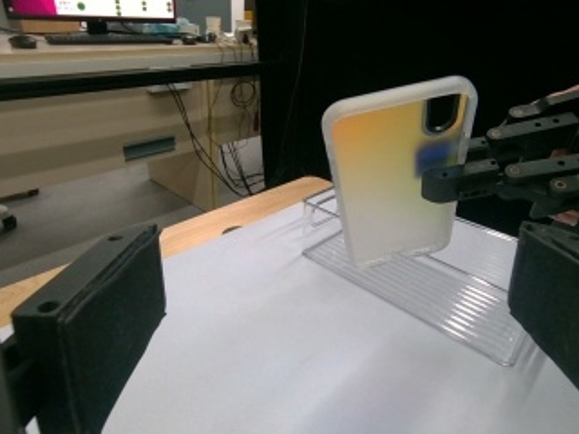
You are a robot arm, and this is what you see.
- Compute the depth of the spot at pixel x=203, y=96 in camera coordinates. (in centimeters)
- From the lens, the spot at pixel x=203, y=96 is about 157.2 centimeters away.
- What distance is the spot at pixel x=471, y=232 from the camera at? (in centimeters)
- The spot at pixel x=471, y=232 lies at roughly 53.9 centimeters from the camera.
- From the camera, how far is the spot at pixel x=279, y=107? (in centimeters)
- In this image, the depth of the spot at pixel x=279, y=107 is roughly 143.6 centimeters.
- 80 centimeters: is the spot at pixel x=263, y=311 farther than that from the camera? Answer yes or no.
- no
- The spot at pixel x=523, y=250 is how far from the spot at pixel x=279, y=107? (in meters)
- Between the spot at pixel x=279, y=107 and the spot at pixel x=523, y=250, the distance is 1.411 meters.
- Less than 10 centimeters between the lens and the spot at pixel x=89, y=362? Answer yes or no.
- yes
